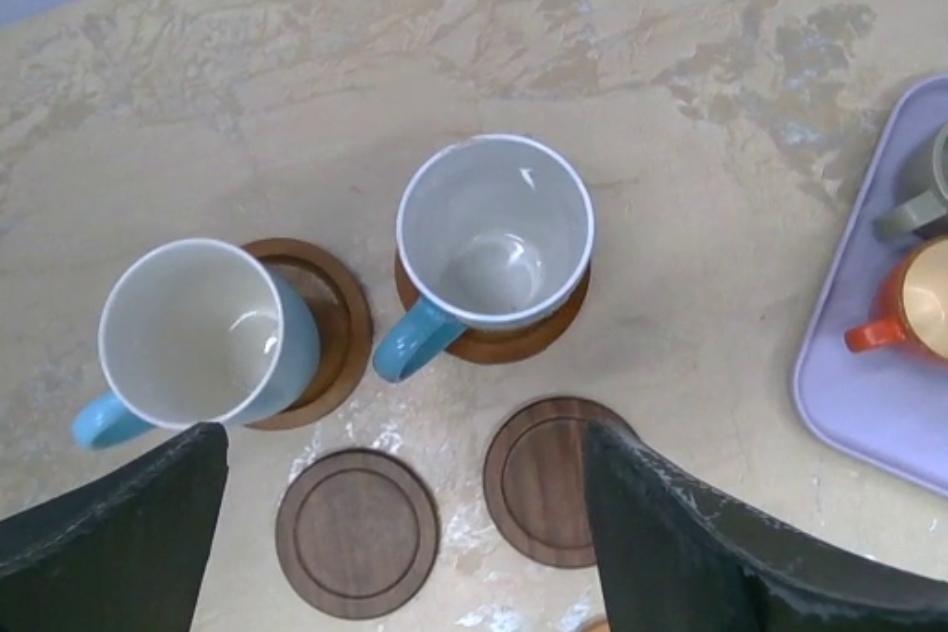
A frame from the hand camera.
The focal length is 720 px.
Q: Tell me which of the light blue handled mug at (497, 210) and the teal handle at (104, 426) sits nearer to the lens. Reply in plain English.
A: Depth-wise, of the light blue handled mug at (497, 210) and the teal handle at (104, 426), the nearer is the teal handle.
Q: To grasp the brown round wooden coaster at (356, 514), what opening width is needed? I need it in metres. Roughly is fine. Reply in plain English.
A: The breadth of the brown round wooden coaster at (356, 514) is about 0.09 metres.
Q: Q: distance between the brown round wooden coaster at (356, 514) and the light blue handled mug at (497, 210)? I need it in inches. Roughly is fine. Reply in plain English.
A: The distance from the brown round wooden coaster at (356, 514) to the light blue handled mug at (497, 210) is 7 inches.
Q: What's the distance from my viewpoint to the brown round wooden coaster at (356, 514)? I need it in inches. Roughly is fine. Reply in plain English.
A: The brown round wooden coaster at (356, 514) appears at a camera distance of 15 inches.
